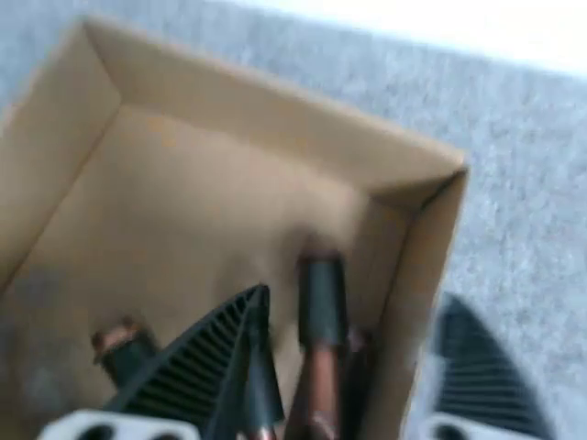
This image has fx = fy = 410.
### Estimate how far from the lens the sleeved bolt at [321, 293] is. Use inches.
roughly 5.8 inches

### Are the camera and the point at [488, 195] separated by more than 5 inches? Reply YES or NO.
YES

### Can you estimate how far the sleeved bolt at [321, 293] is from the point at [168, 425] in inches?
roughly 3.2 inches

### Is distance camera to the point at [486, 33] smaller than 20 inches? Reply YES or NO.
YES

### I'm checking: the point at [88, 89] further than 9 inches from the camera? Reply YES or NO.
NO

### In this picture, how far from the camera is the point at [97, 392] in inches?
roughly 6.1 inches

